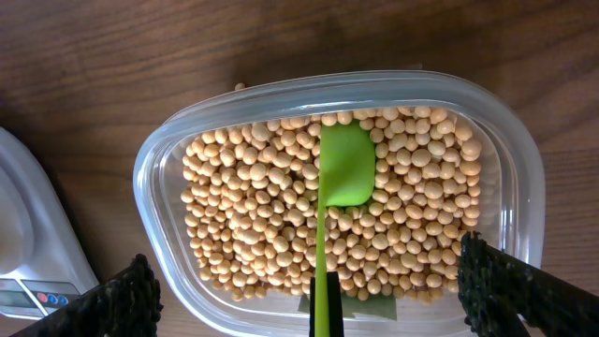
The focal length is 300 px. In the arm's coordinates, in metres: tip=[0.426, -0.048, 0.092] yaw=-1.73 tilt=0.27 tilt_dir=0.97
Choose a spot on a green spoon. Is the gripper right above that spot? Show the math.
Green spoon: pixel (346, 185)
Spot straight below the gripper: (323, 209)
Gap right in the picture: about 0.011 m
Gap up in the picture: about 0.014 m
Picture right, in the arm's axes = (cos(yaw), sin(yaw)) = (cos(-1.73), sin(-1.73)) = (-0.159, -0.987)
Picture up, in the arm's axes = (-sin(yaw), cos(yaw)) = (0.987, -0.159)
Move = gap right * picture right + gap up * picture up = 0.011 * (-0.159, -0.987) + 0.014 * (0.987, -0.159) = (0.012, -0.013) m
Goal = tip + move = (0.426, -0.048) + (0.012, -0.013) = (0.438, -0.061) m
Length of the move = sqrt(0.012^2 + (-0.013)^2) = 0.018 m
Lined up (within 0.02 m)? 0.018 < 0.02, so yes
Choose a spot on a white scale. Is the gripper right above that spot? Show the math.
White scale: pixel (47, 274)
Spot straight below the gripper: (323, 209)
Gap right in the picture: about -0.252 m
Gap up in the picture: about -0.114 m
Picture right, in the arm's axes = (cos(yaw), sin(yaw)) = (cos(-1.73), sin(-1.73)) = (-0.159, -0.987)
Picture up, in the arm's axes = (-sin(yaw), cos(yaw)) = (0.987, -0.159)
Move = gap right * picture right + gap up * picture up = -0.252 * (-0.159, -0.987) + (-0.114) * (0.987, -0.159) = (-0.072, 0.267) m
Goal = tip + move = (0.426, -0.048) + (-0.072, 0.267) = (0.354, 0.219) m
Length of the move = sqrt((-0.072)^2 + 0.267^2) = 0.277 m
Lined up (within 0.02 m)? 0.277 >= 0.02, so no
